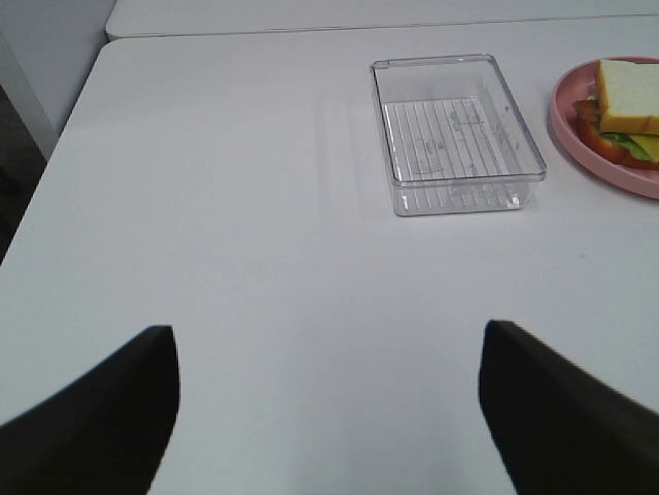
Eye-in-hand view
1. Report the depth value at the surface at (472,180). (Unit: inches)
around 17.1 inches
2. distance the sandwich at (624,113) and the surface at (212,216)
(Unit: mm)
around 393 millimeters
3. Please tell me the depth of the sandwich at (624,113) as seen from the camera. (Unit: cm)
around 47.5 centimeters
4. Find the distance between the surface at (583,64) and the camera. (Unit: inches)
around 22.3 inches
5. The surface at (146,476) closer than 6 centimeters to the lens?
no
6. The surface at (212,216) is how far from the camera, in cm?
around 47.4 centimeters
